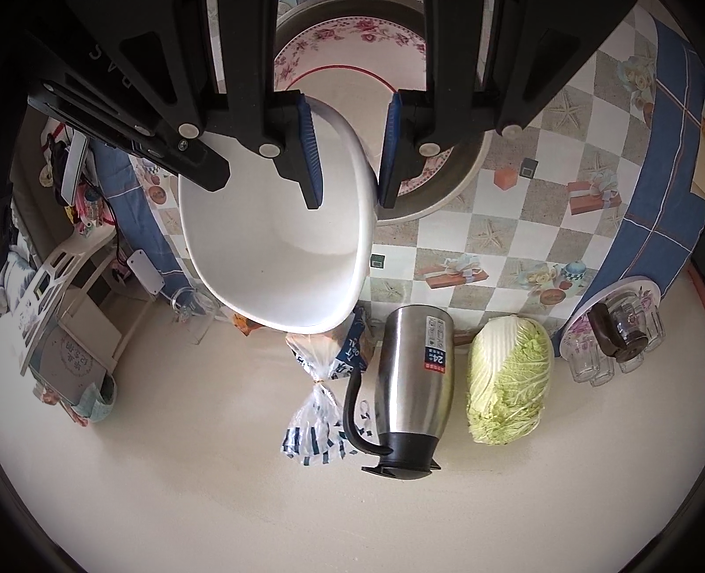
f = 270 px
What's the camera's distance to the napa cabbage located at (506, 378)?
0.306 metres
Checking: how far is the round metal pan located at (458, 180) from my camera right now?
0.222 metres
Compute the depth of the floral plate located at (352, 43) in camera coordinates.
0.169 metres
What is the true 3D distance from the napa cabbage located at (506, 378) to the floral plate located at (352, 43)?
0.423 metres
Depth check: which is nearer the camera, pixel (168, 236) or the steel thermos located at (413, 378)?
the steel thermos located at (413, 378)
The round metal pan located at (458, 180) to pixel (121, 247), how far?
0.762 metres
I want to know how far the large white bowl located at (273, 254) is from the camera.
0.158 metres
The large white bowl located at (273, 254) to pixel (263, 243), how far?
0.010 metres
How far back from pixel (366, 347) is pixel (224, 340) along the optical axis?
0.147 metres
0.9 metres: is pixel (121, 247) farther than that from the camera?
no
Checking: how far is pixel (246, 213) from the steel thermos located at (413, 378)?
0.311 metres
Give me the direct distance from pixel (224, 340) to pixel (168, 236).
0.280 metres
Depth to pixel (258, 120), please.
0.061 metres
